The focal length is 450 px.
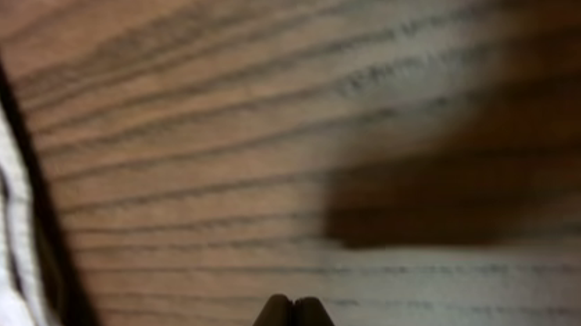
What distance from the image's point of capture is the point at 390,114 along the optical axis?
9.4 cm

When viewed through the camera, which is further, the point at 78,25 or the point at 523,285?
the point at 78,25

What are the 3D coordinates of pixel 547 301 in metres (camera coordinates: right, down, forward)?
(0.054, 0.029, 0.095)

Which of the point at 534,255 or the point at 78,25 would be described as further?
the point at 78,25

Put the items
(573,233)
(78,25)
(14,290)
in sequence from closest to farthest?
(573,233) → (78,25) → (14,290)

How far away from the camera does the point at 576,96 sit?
8.0 cm

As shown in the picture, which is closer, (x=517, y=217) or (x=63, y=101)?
(x=517, y=217)

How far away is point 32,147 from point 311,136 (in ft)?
0.300

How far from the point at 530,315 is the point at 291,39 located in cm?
7.9

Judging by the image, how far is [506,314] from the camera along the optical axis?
9.9 centimetres

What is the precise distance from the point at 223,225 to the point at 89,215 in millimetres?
48

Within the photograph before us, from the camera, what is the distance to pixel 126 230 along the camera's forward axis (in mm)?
135

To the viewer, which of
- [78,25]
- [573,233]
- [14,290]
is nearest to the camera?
[573,233]

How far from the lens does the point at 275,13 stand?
9.6 centimetres

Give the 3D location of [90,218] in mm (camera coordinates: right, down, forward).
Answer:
(-61, 17, 138)

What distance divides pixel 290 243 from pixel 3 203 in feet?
0.319

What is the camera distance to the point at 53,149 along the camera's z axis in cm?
13.5

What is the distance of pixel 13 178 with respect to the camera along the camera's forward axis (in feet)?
0.460

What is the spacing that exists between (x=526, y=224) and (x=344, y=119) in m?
0.043

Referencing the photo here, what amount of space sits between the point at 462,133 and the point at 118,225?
100 millimetres

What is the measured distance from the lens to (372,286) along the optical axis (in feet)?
0.359

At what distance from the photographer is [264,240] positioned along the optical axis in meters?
0.117

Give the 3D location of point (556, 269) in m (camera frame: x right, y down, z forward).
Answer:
(0.055, 0.022, 0.092)
